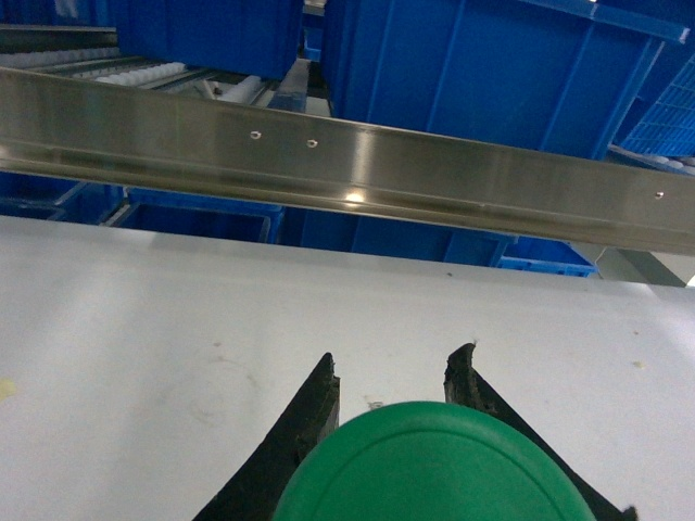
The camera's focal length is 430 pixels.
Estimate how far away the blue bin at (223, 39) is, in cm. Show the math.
Physical size ≈ 32.9 cm
Endpoints: (118, 39), (299, 39)
Apparent size = 299 - 118 = 181 px
Depth = focal length * physical size / apparent size = 430 * 32.9 / 181 = 78.2 cm
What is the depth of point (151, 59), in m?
0.823
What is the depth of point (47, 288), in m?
0.419
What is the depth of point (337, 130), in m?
0.411
